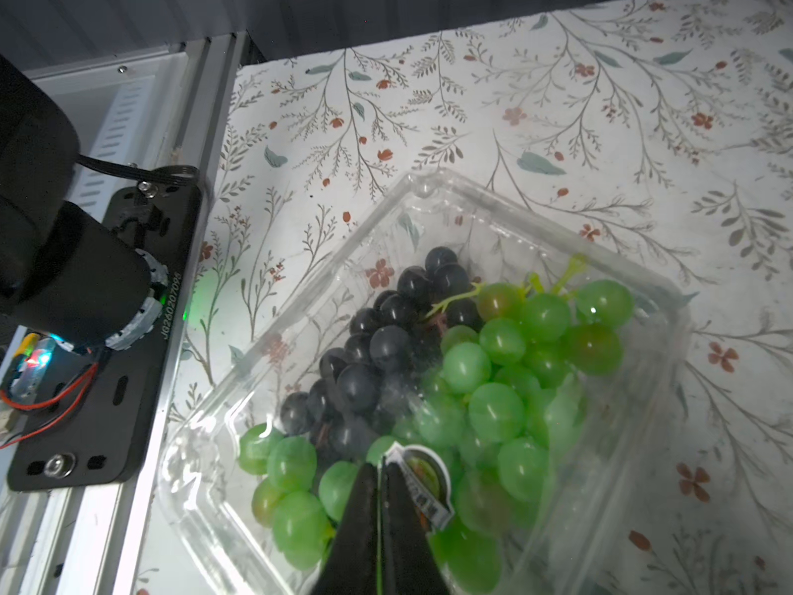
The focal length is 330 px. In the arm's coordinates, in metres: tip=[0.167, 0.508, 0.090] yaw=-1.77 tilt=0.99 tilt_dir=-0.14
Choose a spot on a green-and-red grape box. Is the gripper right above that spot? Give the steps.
Green-and-red grape box: pixel (474, 337)
Going straight down, the gripper lands at: (398, 488)
Gap right in the picture ≈ 0.035 m
Gap up in the picture ≈ 0.051 m
Picture right, in the arm's axes = (cos(yaw), sin(yaw)) = (cos(-1.77), sin(-1.77)) = (-0.198, -0.980)
Picture up, in the arm's axes = (-sin(yaw), cos(yaw)) = (0.980, -0.198)
Move = gap right · picture right + gap up · picture up = 0.035 · (-0.198, -0.980) + 0.051 · (0.980, -0.198) = (0.043, -0.044) m
New position = tip + move = (0.167, 0.508) + (0.043, -0.044) = (0.210, 0.464) m
Length of the move = √(0.043² + (-0.044)²) = 0.062 m
Lined up (within 0.02 m)? 0.062 ≥ 0.02, so no
